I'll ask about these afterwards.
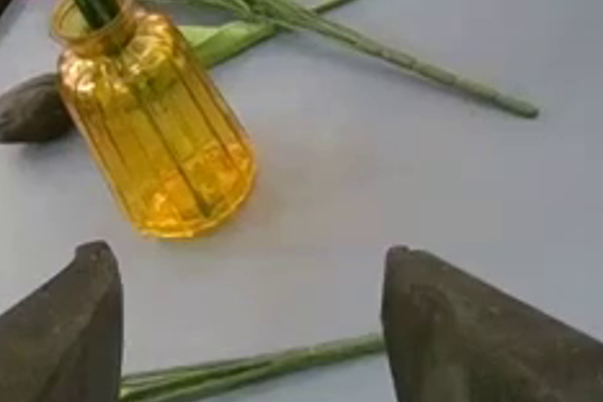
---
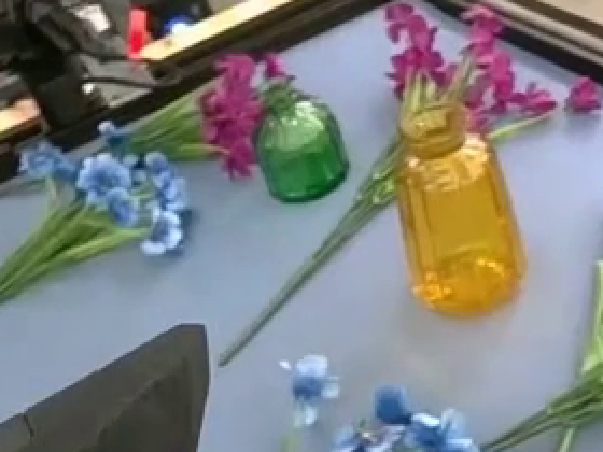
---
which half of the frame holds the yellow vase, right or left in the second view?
Right.
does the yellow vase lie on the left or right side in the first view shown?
Left.
